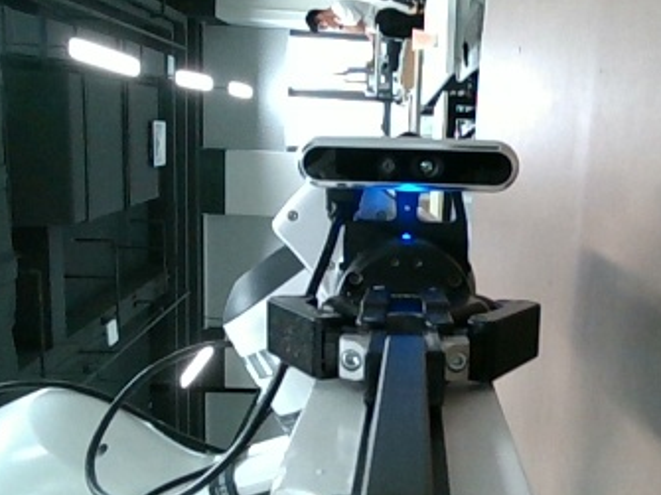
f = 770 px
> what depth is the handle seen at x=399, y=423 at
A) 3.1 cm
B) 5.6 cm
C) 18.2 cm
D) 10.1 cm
C)
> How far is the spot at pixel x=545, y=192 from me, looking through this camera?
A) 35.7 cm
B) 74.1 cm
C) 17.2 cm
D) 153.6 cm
B)
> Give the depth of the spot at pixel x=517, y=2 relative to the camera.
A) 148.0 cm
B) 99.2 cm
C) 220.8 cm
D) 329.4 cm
B)
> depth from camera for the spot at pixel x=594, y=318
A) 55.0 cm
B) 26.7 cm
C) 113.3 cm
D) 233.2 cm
A)
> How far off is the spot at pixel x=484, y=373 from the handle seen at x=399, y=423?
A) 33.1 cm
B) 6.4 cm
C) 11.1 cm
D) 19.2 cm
C)
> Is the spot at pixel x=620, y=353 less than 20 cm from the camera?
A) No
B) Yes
A)
